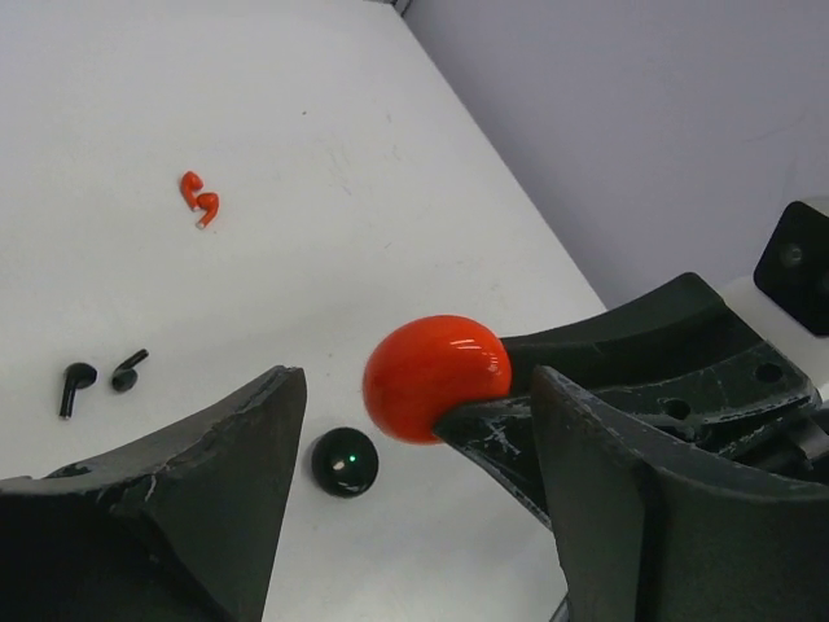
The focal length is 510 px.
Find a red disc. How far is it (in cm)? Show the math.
Location: (442, 362)
Endpoints: (370, 417), (493, 334)
Span in the image = sqrt((493 - 370)^2 + (417 - 334)^2) = 148 px
Actual span: about 4.7 cm
Depth = focal length * actual span / span in the image = 510 * 4.7 / 148 = 16.2 cm
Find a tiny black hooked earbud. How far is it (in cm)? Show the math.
Location: (124, 376)
Endpoints: (117, 392), (137, 352)
Span in the image = sqrt((137 - 117)^2 + (392 - 352)^2) = 45 px
Actual span: about 2.7 cm
Depth = focal length * actual span / span in the image = 510 * 2.7 / 45 = 30.6 cm
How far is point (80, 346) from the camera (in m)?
0.308
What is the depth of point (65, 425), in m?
0.285
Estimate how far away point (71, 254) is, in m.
0.330
